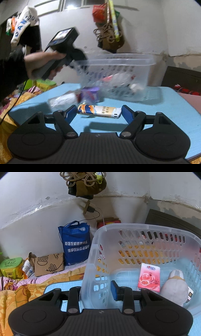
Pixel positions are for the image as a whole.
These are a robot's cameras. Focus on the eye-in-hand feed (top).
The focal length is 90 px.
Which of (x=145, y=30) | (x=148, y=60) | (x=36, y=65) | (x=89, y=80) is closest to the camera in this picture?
(x=36, y=65)

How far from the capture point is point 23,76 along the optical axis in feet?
0.561

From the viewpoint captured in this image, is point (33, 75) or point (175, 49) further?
point (175, 49)

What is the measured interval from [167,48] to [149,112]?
4.494 ft

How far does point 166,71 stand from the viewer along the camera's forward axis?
1.093 meters

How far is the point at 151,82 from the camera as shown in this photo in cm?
118.6

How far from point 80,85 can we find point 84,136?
0.902ft

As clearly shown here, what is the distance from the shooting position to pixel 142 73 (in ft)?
0.807

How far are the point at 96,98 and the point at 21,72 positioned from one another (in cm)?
21.2

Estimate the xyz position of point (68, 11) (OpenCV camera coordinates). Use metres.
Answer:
(-0.432, -1.008, 0.954)

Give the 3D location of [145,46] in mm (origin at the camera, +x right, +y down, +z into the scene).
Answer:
(601, -515, 1076)

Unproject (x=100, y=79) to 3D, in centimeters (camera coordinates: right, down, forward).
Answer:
(0.2, -1.6, 28.8)

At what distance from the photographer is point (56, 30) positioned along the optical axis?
3.352 ft

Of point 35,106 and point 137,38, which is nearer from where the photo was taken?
point 35,106

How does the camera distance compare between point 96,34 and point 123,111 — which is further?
point 96,34

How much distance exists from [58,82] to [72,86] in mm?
850

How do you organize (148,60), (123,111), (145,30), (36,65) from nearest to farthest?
1. (123,111)
2. (36,65)
3. (148,60)
4. (145,30)

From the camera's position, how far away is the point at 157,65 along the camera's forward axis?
1.125 m

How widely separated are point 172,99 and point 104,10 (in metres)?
1.063

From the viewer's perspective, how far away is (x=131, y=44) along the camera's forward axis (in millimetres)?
1077

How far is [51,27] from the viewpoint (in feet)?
3.293

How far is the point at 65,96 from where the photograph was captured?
8.47 inches

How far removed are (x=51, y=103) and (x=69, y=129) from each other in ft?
0.537
